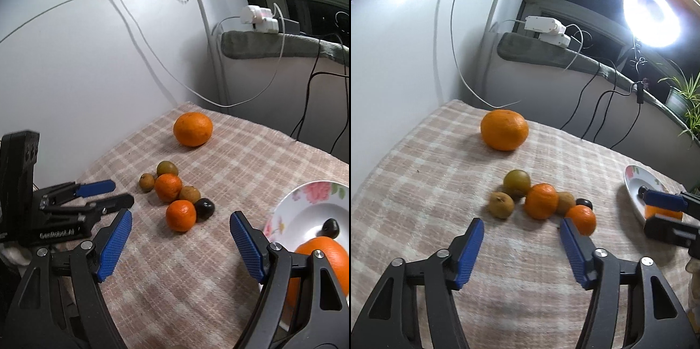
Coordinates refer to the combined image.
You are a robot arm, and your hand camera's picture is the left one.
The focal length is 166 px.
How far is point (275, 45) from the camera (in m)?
0.260
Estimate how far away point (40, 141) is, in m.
0.263
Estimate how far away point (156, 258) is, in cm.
17.2
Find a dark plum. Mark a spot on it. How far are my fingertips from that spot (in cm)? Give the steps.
Where the fingertips would meet: pixel (180, 215), depth: about 12.9 cm
Dark plum: pixel (204, 209), depth: about 19.0 cm
Forward = object depth - fingertip depth = 19.0 - 12.9 = 6.1 cm
Right of the fingertips: about 2.9 cm
Down from the fingertips: about 1.0 cm
Distance = sqrt(forward^2 + right^2 + down^2) = sqrt(6.1^2 + 2.9^2 + 1.0^2) = 6.8 cm
